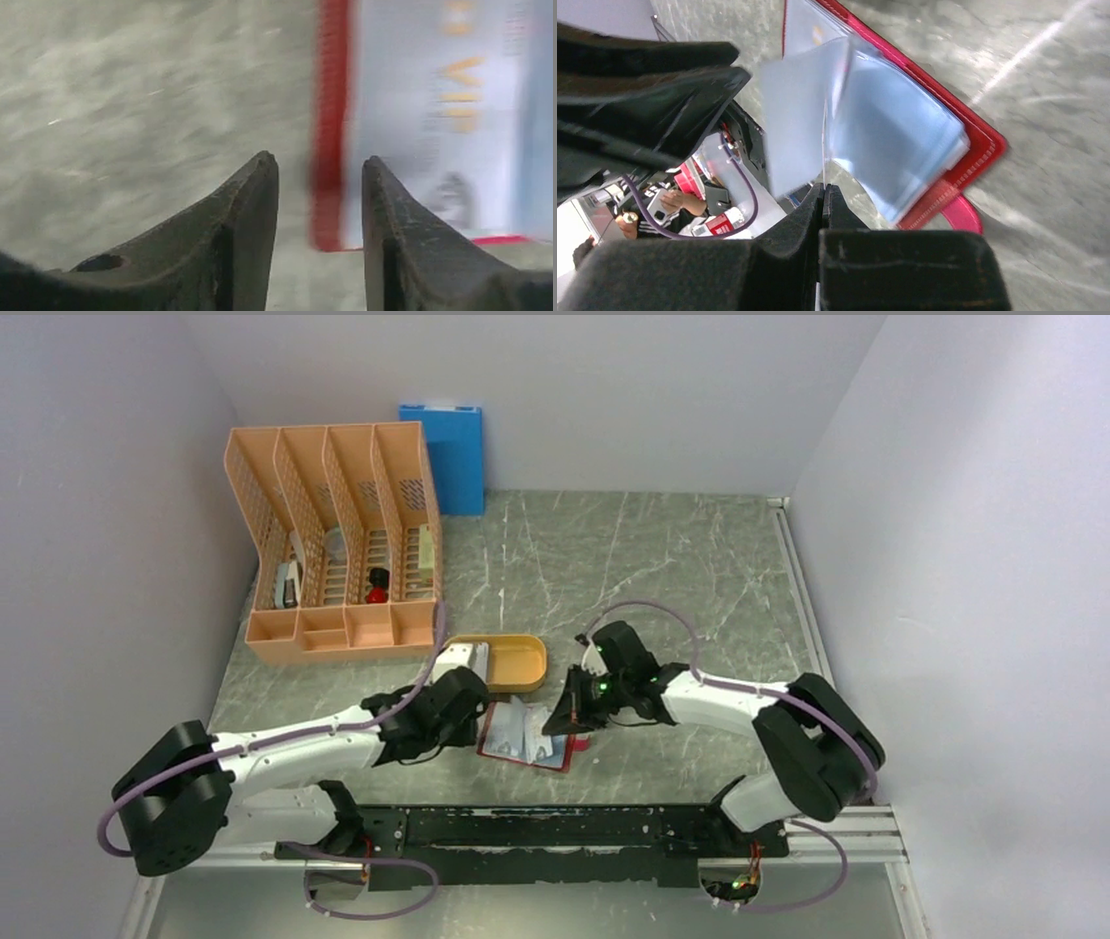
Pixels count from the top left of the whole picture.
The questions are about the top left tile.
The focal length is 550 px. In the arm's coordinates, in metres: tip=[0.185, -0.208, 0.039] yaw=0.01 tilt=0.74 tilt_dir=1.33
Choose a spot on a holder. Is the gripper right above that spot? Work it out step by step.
Holder: pixel (319, 175)
Spot straight below the gripper: (299, 133)
Gap right in the image ≈ 0.007 m
Gap up in the image ≈ -0.015 m
Image right, in the arm's axes = (cos(yaw), sin(yaw)) = (cos(0.01), sin(0.01)) = (1.000, 0.010)
Image up, in the arm's axes = (-sin(yaw), cos(yaw)) = (-0.010, 1.000)
Move = gap right × image right + gap up × image up = 0.007 × (1.000, 0.010) + (-0.015) × (-0.010, 1.000) = (0.007, -0.015) m
New position = tip + move = (0.185, -0.208) + (0.007, -0.015) = (0.192, -0.223) m
Distance to move = √(0.007² + (-0.015)²) = 0.017 m
Lined up (within 0.02 m)? 0.017 < 0.02, so yes
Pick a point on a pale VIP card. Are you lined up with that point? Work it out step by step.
Pale VIP card: pixel (440, 97)
Spot straight below the gripper: (299, 133)
Gap right in the image ≈ 0.046 m
Gap up in the image ≈ 0.012 m
Image right, in the arm's axes = (cos(yaw), sin(yaw)) = (cos(0.01), sin(0.01)) = (1.000, 0.010)
Image up, in the arm's axes = (-sin(yaw), cos(yaw)) = (-0.010, 1.000)
Move = gap right × image right + gap up × image up = 0.046 × (1.000, 0.010) + 0.012 × (-0.010, 1.000) = (0.046, 0.012) m
New position = tip + move = (0.185, -0.208) + (0.046, 0.012) = (0.231, -0.196) m
Distance to move = √(0.046² + 0.012²) = 0.048 m
Lined up (within 0.02 m)? 0.048 ≥ 0.02, so no
